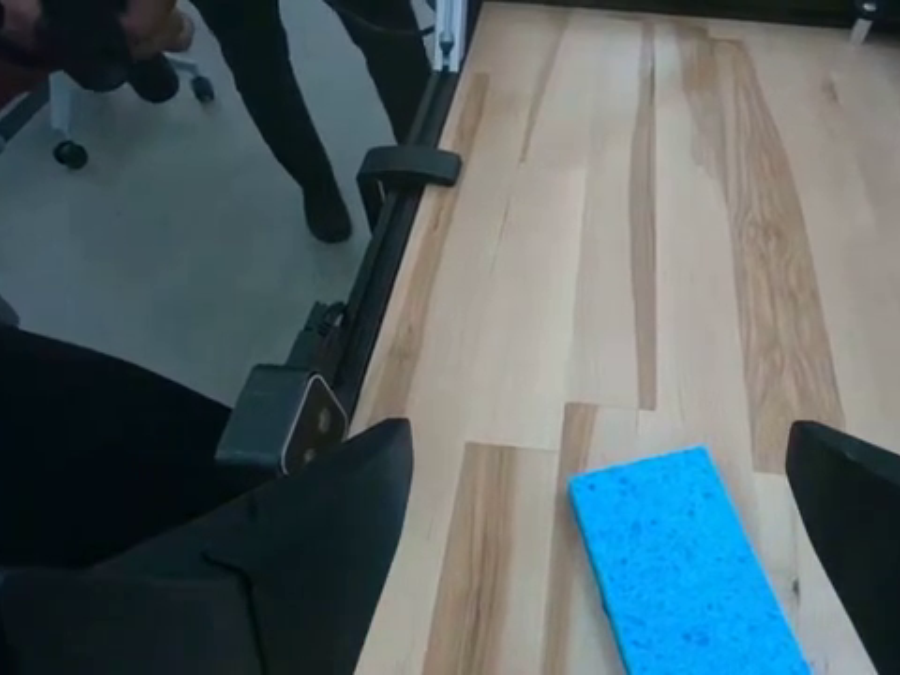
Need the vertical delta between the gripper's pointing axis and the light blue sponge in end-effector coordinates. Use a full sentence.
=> The vertical component of the light blue sponge's offset from the gripper axis, in the wrist image, is 11.4 centimetres down.
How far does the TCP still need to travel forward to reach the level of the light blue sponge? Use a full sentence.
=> Along the tool axis, the light blue sponge sits beyond the tool tip by 10.3 centimetres.
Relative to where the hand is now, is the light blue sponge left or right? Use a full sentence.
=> The light blue sponge is positioned to the gripper's right.
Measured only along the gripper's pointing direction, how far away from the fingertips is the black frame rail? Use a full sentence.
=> Only counting the approach direction, the black frame rail is forward of the fingertip plane by 22.0 centimetres.
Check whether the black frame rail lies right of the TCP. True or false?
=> false
